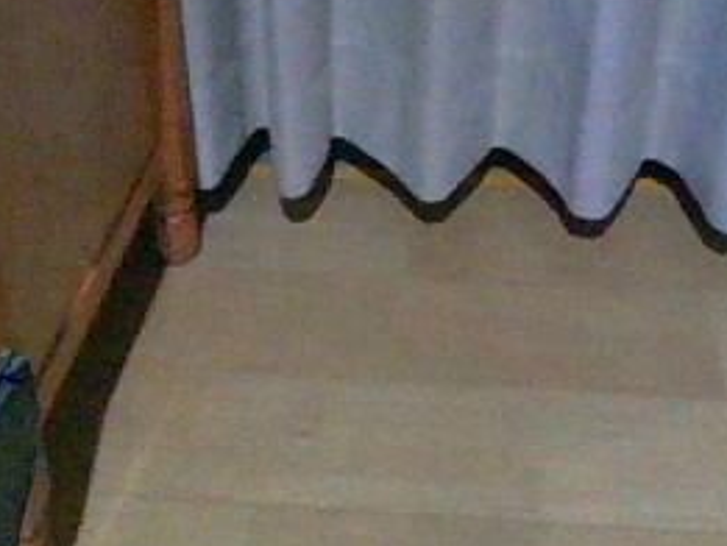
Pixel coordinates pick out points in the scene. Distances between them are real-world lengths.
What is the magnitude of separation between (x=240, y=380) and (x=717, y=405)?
0.37m

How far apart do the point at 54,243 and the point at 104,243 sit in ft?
0.28

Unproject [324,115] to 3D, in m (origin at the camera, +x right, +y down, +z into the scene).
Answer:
(-0.034, -0.139, 0.972)

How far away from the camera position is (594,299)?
95.8 centimetres

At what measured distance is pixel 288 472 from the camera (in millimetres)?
807

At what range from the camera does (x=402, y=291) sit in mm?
973

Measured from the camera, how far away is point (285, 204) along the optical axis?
1070 mm

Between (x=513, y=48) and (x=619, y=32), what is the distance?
0.311 feet

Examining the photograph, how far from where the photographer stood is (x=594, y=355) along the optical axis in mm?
904

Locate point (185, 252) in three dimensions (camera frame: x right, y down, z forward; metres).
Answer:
(-0.158, -0.020, 0.995)

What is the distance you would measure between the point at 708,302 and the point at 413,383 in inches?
10.80

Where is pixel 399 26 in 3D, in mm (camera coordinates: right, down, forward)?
(31, -208, 919)

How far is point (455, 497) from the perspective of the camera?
0.79 m

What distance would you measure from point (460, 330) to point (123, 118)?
335 mm

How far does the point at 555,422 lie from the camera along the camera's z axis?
2.773 feet

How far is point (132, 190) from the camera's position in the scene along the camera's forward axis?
0.78m

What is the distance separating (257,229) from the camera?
1.05 metres
